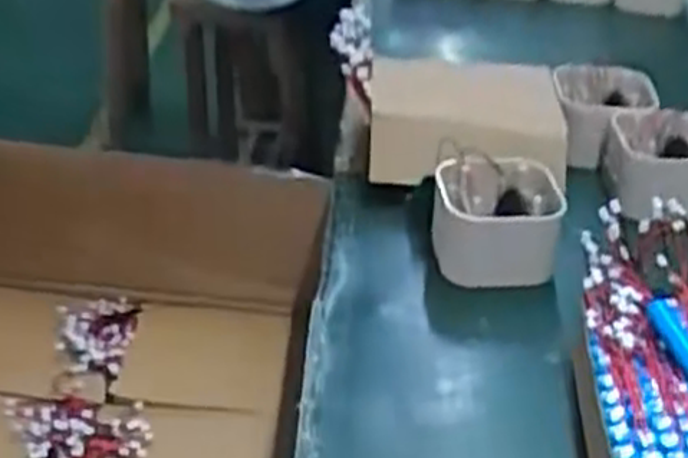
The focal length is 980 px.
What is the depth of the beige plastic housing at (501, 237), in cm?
73.9
